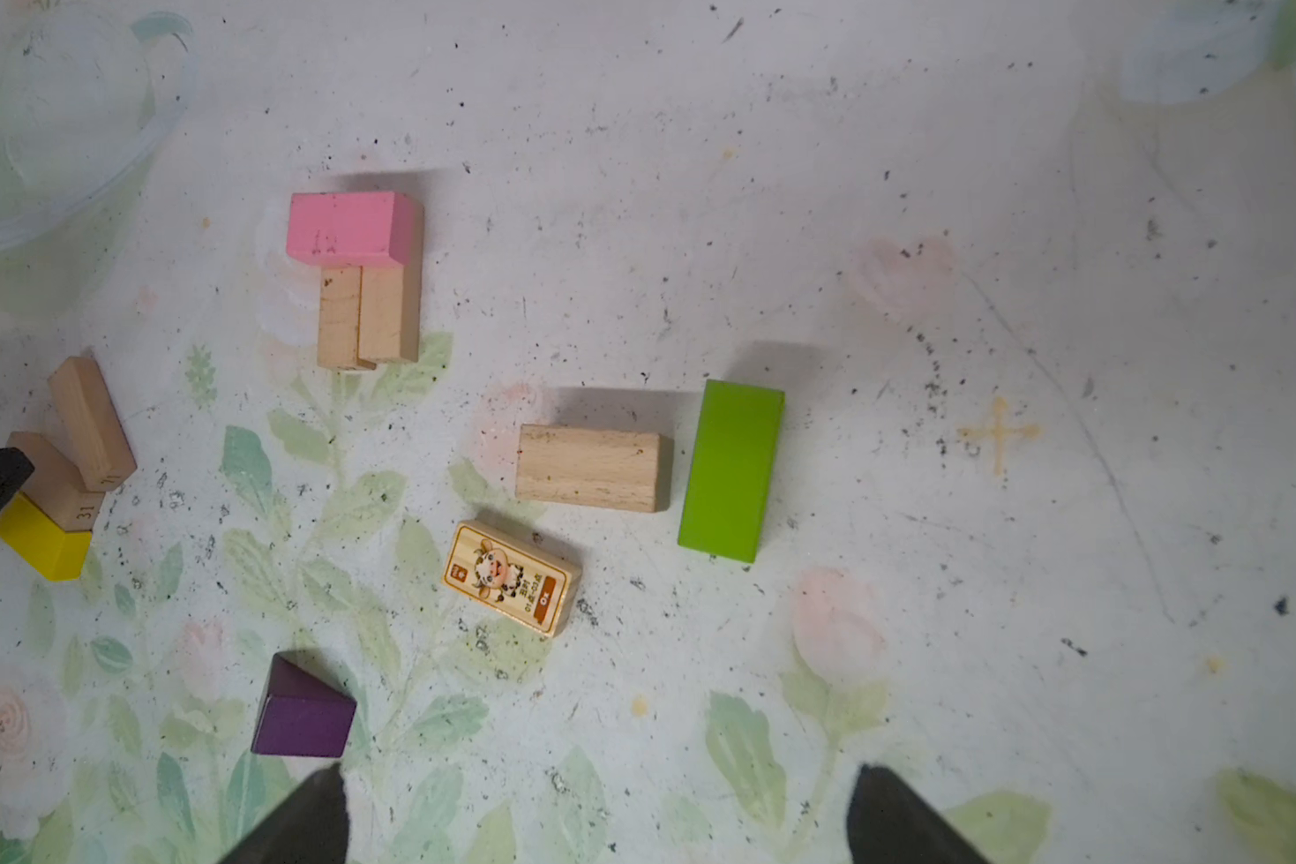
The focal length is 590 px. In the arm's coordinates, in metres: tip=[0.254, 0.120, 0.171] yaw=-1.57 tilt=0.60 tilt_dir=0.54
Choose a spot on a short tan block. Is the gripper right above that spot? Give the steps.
Short tan block: pixel (590, 469)
Going straight down, the gripper lands at: (721, 607)
Error right in the picture ≈ -0.047 m
Error up in the picture ≈ 0.054 m
Picture right, in the arm's axes = (cos(yaw), sin(yaw)) = (cos(-1.57), sin(-1.57)) = (0.001, -1.000)
Picture up, in the arm's axes = (-sin(yaw), cos(yaw)) = (1.000, 0.001)
Move = error right × picture right + error up × picture up = -0.047 × (0.001, -1.000) + 0.054 × (1.000, 0.001) = (0.054, 0.047) m
Goal = tip + move = (0.254, 0.120) + (0.054, 0.047) = (0.308, 0.167) m
Length of the move = √(0.054² + 0.047²) = 0.072 m
Lined up (within 0.02 m)? 0.072 ≥ 0.02, so no
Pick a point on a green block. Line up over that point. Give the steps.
Green block: pixel (731, 470)
Going straight down, the gripper lands at: (721, 607)
Error right in the picture ≈ 0.008 m
Error up in the picture ≈ 0.053 m
Picture right, in the arm's axes = (cos(yaw), sin(yaw)) = (cos(-1.57), sin(-1.57)) = (0.001, -1.000)
Picture up, in the arm's axes = (-sin(yaw), cos(yaw)) = (1.000, 0.001)
Move = error right × picture right + error up × picture up = 0.008 × (0.001, -1.000) + 0.053 × (1.000, 0.001) = (0.053, -0.008) m
Goal = tip + move = (0.254, 0.120) + (0.053, -0.008) = (0.307, 0.112) m
Length of the move = √(0.053² + (-0.008)²) = 0.054 m
Lined up already (within 0.02 m)? 0.054 ≥ 0.02, so no
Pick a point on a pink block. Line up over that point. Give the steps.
Pink block: pixel (356, 223)
Going straight down, the gripper lands at: (721, 607)
Error right in the picture ≈ -0.161 m
Error up in the picture ≈ 0.162 m
Picture right, in the arm's axes = (cos(yaw), sin(yaw)) = (cos(-1.57), sin(-1.57)) = (0.001, -1.000)
Picture up, in the arm's axes = (-sin(yaw), cos(yaw)) = (1.000, 0.001)
Move = error right × picture right + error up × picture up = -0.161 × (0.001, -1.000) + 0.162 × (1.000, 0.001) = (0.162, 0.161) m
Goal = tip + move = (0.254, 0.120) + (0.162, 0.161) = (0.416, 0.281) m
Length of the move = √(0.162² + 0.161²) = 0.228 m
Lined up already (within 0.02 m)? 0.228 ≥ 0.02, so no
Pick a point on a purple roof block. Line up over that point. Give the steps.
Purple roof block: pixel (303, 709)
Going straight down, the gripper lands at: (721, 607)
Error right in the picture ≈ -0.198 m
Error up in the picture ≈ -0.052 m
Picture right, in the arm's axes = (cos(yaw), sin(yaw)) = (cos(-1.57), sin(-1.57)) = (0.001, -1.000)
Picture up, in the arm's axes = (-sin(yaw), cos(yaw)) = (1.000, 0.001)
Move = error right × picture right + error up × picture up = -0.198 × (0.001, -1.000) + (-0.052) × (1.000, 0.001) = (-0.052, 0.198) m
Goal = tip + move = (0.254, 0.120) + (-0.052, 0.198) = (0.202, 0.318) m
Length of the move = √((-0.052)² + 0.198²) = 0.205 m
Lined up already (within 0.02 m)? 0.205 ≥ 0.02, so no
